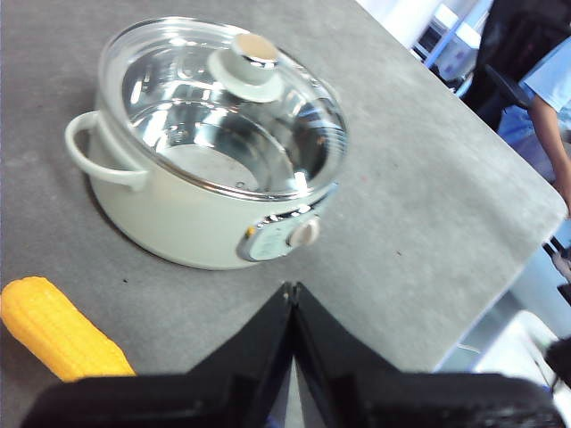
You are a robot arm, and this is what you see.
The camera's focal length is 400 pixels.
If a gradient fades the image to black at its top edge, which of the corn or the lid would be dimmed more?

The lid.

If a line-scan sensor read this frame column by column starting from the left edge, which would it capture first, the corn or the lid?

The corn.

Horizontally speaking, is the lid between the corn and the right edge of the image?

Yes.

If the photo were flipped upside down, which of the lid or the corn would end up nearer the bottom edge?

The lid.

